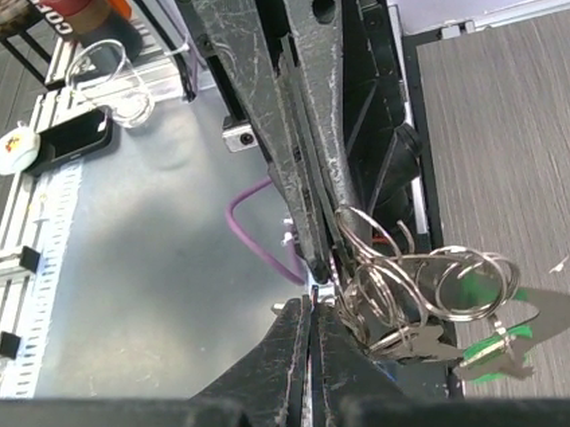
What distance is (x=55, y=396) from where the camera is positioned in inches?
23.37

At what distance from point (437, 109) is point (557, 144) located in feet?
0.447

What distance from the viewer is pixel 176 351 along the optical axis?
563mm

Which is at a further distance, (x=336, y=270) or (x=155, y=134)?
(x=155, y=134)

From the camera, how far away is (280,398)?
3.08 inches

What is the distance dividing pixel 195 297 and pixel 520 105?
0.412 meters

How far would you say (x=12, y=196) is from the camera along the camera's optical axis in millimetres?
797

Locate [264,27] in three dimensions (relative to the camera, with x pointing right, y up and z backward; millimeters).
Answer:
(-6, 58, -170)

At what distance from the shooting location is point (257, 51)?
16.9 centimetres

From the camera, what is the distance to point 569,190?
0.493m

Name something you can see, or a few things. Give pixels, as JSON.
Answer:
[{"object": "rings", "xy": [425, 285]}]

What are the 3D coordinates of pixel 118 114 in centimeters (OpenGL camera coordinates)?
(-23.4, 13.9, -77.3)

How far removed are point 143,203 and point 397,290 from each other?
58.6 centimetres

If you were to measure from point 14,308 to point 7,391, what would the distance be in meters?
0.110

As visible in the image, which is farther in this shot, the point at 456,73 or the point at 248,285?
the point at 456,73

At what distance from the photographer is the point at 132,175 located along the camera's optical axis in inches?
28.53

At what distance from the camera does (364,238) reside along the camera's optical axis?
15.7cm

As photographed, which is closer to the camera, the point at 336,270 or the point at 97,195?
the point at 336,270
